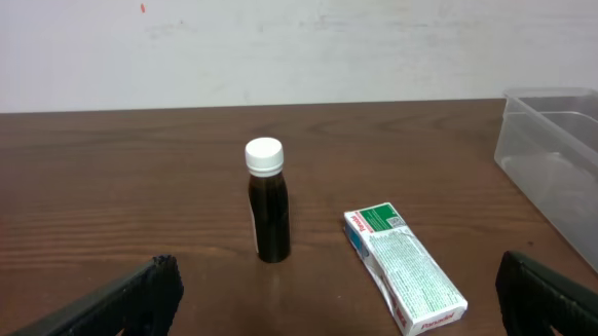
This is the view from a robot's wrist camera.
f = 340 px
> Splitting the image down the middle, would the right piece hold more or less of the container located at (x=576, y=157) than the left piece?
more
> Which direction in the camera image, right or left, would you advise sending the gripper so it ends up nearer the small dark bottle located at (x=263, y=150)?
left
> Would the part of the container located at (x=576, y=157) be in the half of this photo touching the neighbouring image if the neighbour went on the right?
yes
